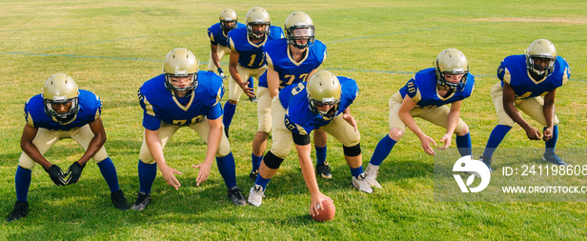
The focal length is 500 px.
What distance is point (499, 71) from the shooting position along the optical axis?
6.22m

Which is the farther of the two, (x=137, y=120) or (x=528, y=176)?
(x=137, y=120)

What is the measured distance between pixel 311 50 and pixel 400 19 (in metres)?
18.1

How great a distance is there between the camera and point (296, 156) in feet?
23.1

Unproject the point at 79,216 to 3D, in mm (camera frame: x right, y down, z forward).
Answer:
(-2302, 1036, 5296)

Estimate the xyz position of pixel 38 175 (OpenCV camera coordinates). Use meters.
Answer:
(-3.30, 0.72, 6.36)

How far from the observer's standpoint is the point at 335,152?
7.15 m

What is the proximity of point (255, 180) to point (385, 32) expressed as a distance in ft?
46.2

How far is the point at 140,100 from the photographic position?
5.19 metres

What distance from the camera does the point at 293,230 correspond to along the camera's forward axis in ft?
16.4

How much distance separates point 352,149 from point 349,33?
45.6 feet

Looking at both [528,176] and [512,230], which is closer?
[512,230]

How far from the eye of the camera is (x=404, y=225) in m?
5.07

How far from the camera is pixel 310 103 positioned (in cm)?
480

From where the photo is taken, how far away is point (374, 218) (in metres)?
5.21

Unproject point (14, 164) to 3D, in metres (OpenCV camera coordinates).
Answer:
(-3.82, 0.60, 6.73)

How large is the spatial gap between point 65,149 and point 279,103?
147 inches

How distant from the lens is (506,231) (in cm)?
490

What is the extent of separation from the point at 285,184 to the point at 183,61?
2073 mm

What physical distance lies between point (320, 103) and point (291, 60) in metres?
1.55

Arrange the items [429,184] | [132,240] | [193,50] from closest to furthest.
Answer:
[132,240] → [429,184] → [193,50]

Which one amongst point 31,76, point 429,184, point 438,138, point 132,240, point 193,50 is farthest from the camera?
point 193,50

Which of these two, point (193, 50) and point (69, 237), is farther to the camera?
point (193, 50)
